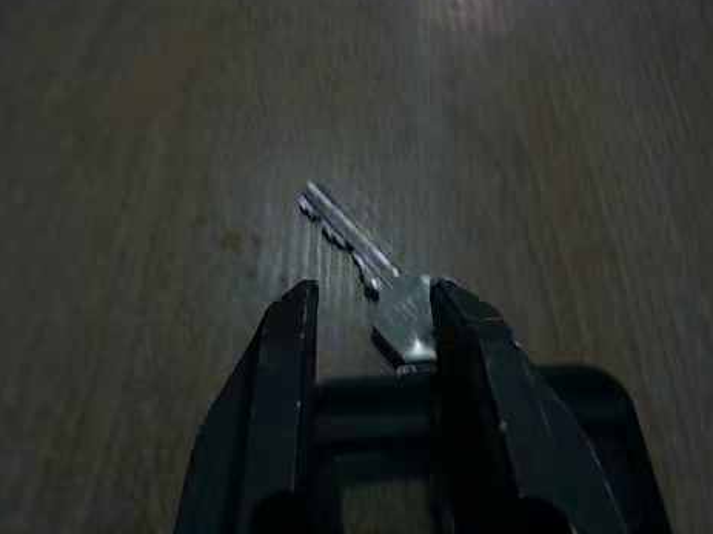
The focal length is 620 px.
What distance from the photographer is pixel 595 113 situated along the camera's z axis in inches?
6.78

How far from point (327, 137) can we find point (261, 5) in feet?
0.195

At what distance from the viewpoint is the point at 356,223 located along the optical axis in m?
0.151

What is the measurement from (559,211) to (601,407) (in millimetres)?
51

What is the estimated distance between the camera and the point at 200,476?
7.2 cm

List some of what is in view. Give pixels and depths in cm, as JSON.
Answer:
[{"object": "small silver key", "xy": [379, 274], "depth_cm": 14.3}]

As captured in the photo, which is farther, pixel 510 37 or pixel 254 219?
pixel 510 37

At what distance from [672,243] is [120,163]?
0.458 feet

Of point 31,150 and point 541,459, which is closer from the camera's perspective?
point 541,459

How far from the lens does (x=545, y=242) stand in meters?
0.151

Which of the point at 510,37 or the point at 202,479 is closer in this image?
the point at 202,479

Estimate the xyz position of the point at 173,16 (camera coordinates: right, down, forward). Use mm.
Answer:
(-58, -79, 188)

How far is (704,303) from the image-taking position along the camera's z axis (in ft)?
0.470

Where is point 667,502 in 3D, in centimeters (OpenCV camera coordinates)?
(5.9, 4.4, 12.1)

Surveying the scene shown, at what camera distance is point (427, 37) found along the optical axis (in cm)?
18.5

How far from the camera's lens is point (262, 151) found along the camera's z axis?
0.532 feet

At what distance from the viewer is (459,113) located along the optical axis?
0.560 feet

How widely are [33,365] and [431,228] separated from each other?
0.095 m
